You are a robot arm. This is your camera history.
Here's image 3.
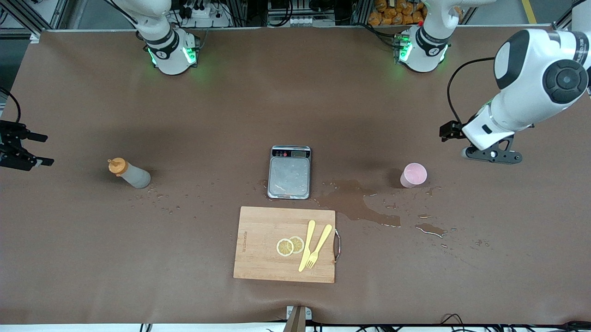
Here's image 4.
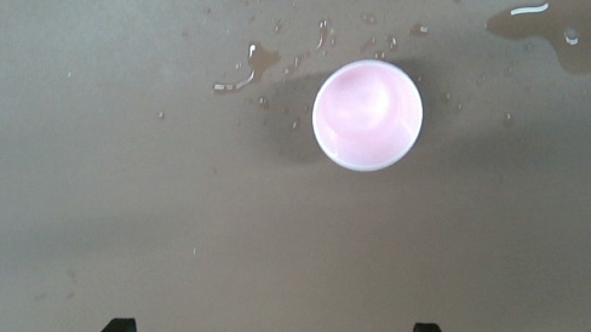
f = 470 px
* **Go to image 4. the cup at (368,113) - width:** 7.8cm.
